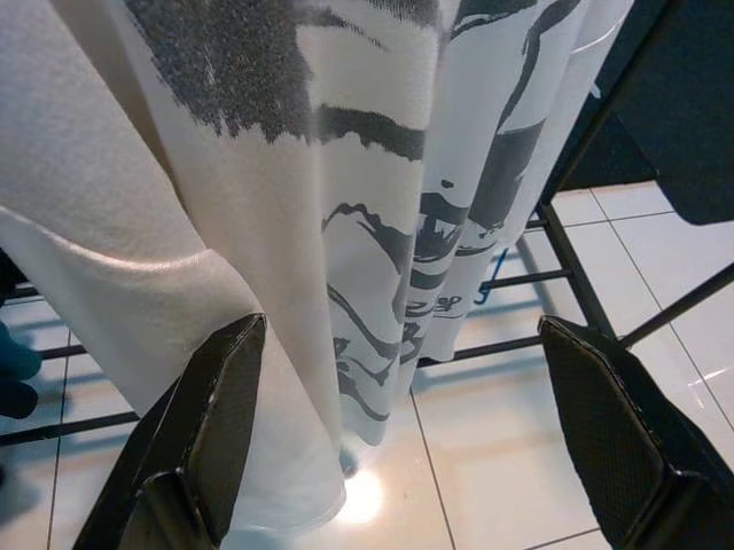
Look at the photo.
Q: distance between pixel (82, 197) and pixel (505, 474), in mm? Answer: 777 millimeters
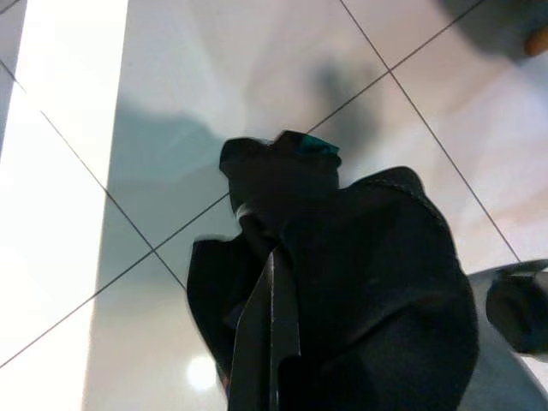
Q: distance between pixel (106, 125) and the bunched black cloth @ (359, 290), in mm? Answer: 633 millimeters
